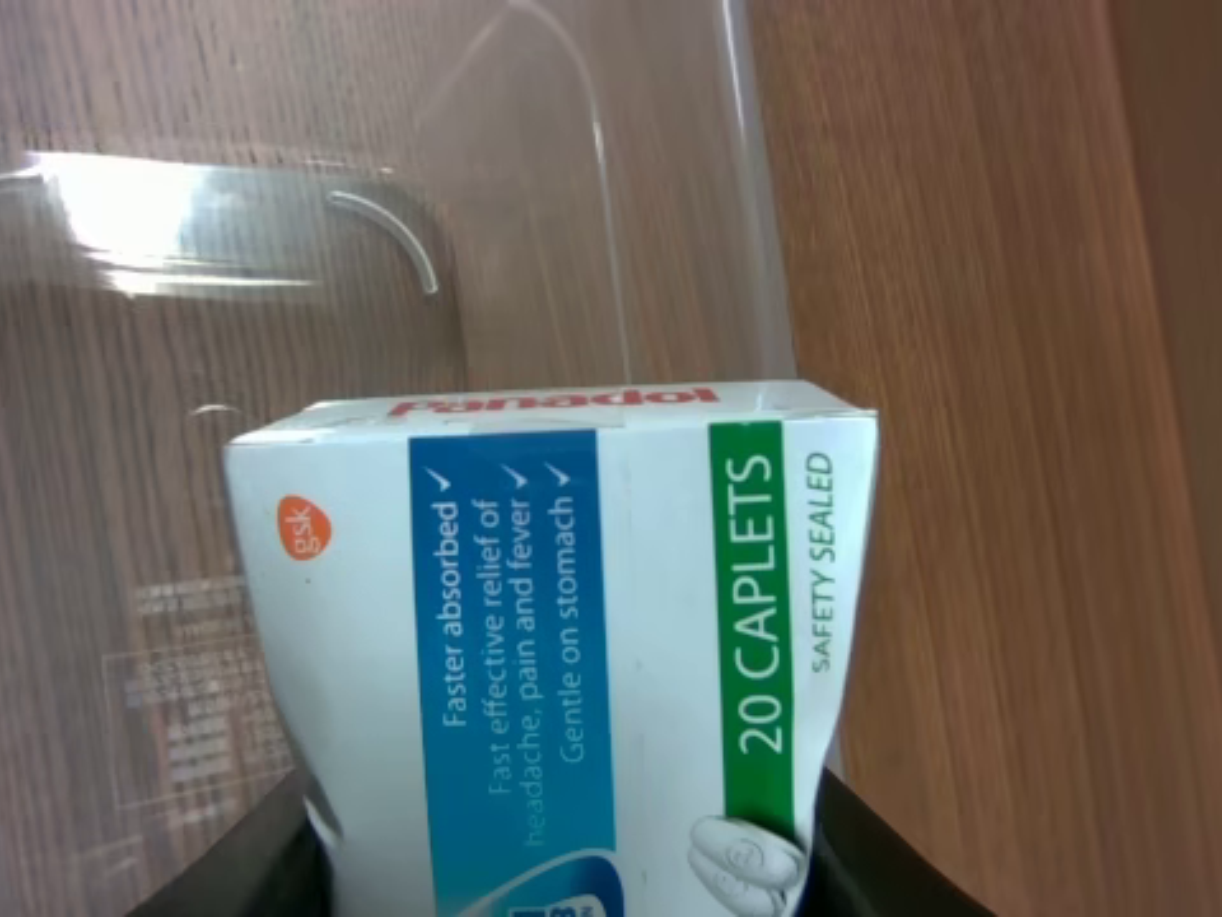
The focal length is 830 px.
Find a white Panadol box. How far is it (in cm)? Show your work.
Location: (553, 564)
Endpoints: (266, 649), (849, 649)
Apparent span = 849 - 266 = 583 px
True span: about 4.9 cm
Depth = focal length * true span / apparent span = 830 * 4.9 / 583 = 7.0 cm
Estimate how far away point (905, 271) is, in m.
0.276
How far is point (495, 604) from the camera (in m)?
0.067
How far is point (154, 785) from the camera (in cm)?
16.1
